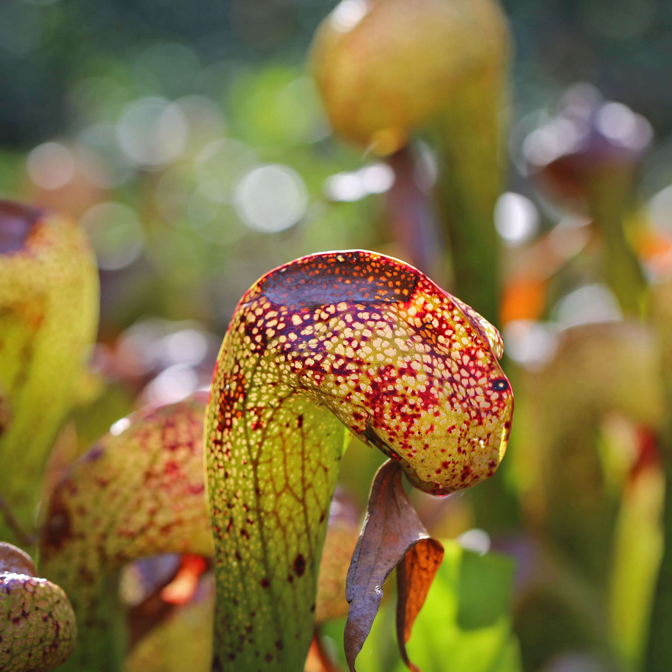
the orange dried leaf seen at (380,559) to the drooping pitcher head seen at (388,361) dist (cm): 4.0
